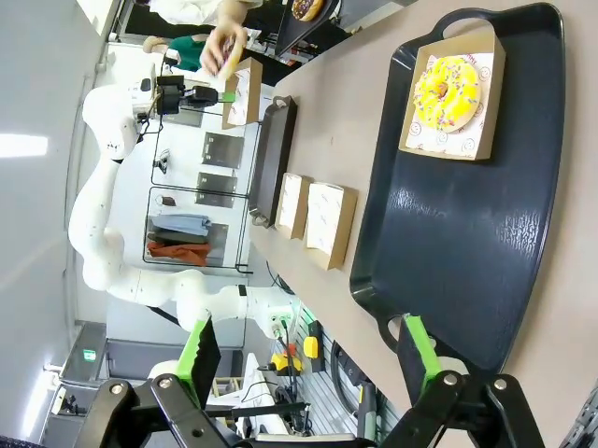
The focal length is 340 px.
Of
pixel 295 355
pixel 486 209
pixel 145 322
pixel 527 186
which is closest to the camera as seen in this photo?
pixel 527 186

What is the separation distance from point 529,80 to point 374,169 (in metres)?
0.25

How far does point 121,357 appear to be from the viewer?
4.04 meters

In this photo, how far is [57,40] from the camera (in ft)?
6.70

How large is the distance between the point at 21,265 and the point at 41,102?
1.41 m

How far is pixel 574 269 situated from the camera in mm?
216

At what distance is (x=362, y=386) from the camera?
656mm

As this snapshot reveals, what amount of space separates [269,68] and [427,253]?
2.77m

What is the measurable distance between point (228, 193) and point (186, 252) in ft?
3.04

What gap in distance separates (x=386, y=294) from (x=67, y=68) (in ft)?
11.54

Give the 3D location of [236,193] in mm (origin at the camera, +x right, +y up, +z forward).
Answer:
(-851, 486, 4258)

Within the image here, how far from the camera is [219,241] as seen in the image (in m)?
4.27

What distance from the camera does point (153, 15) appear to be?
3.38 meters

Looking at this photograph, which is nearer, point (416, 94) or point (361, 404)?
point (416, 94)

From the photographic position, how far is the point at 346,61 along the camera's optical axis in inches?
25.34

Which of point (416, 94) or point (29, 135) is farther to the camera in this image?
point (29, 135)

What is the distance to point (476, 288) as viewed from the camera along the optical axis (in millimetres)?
310

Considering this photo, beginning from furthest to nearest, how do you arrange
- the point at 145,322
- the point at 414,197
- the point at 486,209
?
1. the point at 145,322
2. the point at 414,197
3. the point at 486,209

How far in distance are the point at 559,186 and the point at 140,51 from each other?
440.3 centimetres

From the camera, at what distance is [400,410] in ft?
1.28

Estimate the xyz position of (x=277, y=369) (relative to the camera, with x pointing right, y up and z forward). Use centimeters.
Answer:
(-8.5, -44.1, 102.7)

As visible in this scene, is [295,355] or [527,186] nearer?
[527,186]

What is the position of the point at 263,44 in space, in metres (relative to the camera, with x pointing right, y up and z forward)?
(-0.379, 1.757, 2.835)
